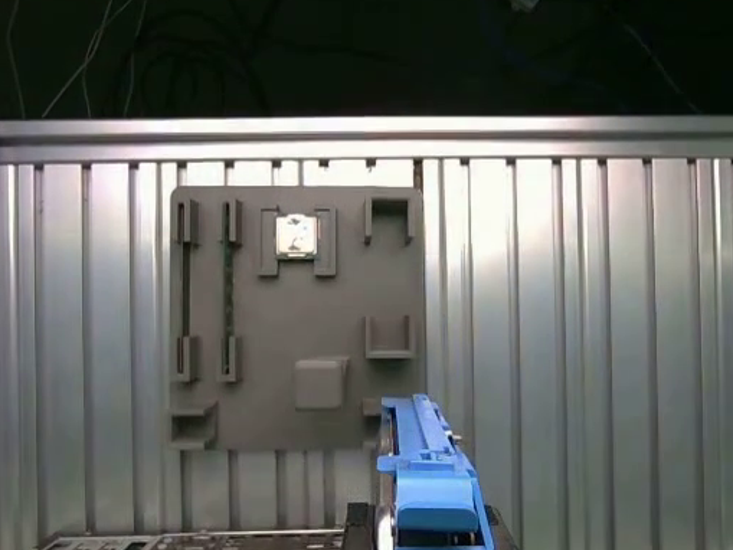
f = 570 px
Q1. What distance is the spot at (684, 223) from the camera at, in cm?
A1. 48.5 cm.

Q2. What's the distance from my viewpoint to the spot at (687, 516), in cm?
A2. 46.6 cm.

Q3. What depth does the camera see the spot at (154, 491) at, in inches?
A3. 18.5 in.

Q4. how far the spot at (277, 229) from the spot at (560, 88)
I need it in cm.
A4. 110.0 cm.

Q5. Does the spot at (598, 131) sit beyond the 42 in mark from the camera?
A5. Nope.

